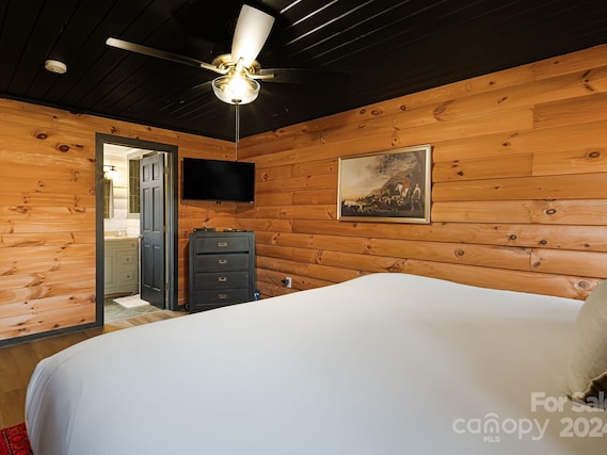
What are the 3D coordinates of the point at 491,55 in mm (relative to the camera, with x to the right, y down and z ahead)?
(1232, -1128, 2211)

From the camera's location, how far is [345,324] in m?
1.32

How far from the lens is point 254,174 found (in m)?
4.33

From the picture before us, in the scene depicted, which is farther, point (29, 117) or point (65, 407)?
point (29, 117)

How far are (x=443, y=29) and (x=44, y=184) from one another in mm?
3553

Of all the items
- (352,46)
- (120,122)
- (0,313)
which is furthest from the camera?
(120,122)

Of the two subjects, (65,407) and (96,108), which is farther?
(96,108)

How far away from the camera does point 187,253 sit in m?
4.20

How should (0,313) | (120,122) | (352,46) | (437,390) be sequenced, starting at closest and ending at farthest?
(437,390) → (352,46) → (0,313) → (120,122)

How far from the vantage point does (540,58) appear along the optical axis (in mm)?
2203

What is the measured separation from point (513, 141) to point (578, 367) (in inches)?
77.7

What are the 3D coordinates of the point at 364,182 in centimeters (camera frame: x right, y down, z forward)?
(57, -42, 317)

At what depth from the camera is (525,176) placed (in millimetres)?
2285

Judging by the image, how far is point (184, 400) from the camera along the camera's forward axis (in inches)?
30.6

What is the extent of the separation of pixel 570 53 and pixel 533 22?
50cm

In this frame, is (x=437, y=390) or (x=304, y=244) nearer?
(x=437, y=390)

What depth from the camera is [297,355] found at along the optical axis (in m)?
1.02

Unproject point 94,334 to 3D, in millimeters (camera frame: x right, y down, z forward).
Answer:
(-2090, 1066, 3323)

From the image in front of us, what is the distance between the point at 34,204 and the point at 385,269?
3301 mm

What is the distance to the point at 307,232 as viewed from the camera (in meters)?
3.69

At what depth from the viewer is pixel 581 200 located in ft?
6.80

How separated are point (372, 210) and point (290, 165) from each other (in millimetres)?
1250

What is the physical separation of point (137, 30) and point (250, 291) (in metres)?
2.82
